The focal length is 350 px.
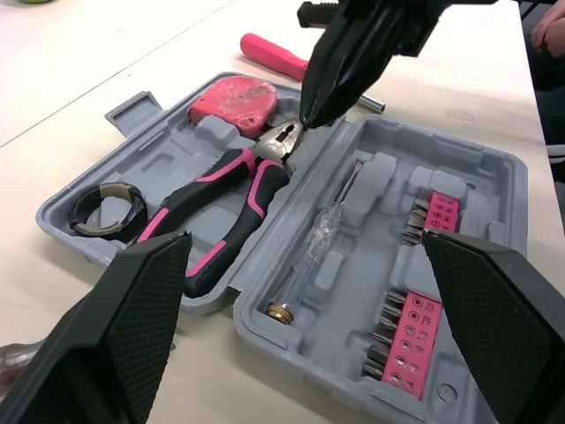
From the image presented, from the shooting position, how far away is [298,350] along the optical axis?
0.146 metres

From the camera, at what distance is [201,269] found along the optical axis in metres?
0.168

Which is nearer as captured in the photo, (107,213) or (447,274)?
(447,274)

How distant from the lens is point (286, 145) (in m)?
0.239

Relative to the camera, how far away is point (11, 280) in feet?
0.621

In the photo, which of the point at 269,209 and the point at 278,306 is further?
the point at 269,209

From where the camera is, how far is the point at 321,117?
0.161 meters

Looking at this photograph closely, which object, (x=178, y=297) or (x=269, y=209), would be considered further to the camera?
(x=269, y=209)

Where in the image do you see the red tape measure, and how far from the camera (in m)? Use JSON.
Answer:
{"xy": [237, 97], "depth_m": 0.270}

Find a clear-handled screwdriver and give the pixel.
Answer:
(317, 244)

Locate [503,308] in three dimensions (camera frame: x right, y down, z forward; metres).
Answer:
(0.043, 0.019, 0.067)

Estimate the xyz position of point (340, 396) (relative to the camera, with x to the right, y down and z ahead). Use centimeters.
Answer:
(2.3, 7.3, 13.5)

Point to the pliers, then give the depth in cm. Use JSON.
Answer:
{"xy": [257, 196], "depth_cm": 20.3}

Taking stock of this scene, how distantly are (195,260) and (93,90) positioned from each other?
9.73 inches

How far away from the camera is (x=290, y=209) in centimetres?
19.6

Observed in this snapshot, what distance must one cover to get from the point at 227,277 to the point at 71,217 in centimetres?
9.8

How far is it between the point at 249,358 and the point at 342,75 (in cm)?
13.6

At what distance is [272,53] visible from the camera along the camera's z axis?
347 mm

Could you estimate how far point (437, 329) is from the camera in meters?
0.151

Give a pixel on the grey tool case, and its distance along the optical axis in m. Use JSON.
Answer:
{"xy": [490, 176], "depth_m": 0.235}

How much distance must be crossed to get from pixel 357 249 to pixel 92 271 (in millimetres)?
148
